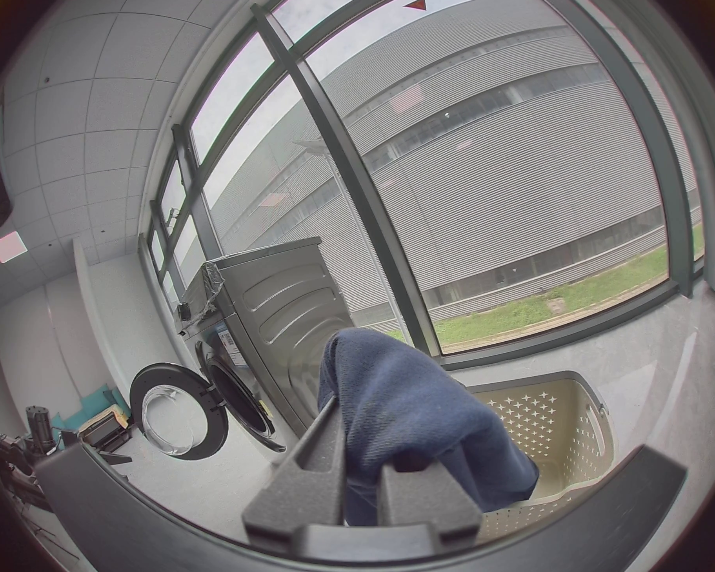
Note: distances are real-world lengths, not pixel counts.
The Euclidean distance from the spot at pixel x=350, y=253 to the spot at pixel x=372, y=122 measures 65.9 centimeters.
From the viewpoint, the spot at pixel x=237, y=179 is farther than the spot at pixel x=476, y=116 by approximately 68.3 centimeters.
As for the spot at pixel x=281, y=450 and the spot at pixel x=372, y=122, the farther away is the spot at pixel x=372, y=122.
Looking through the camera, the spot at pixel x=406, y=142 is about 77.0 centimeters away.
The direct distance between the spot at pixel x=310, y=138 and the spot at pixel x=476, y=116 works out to 82.1 centimeters.
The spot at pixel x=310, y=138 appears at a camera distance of 94.1 centimeters.
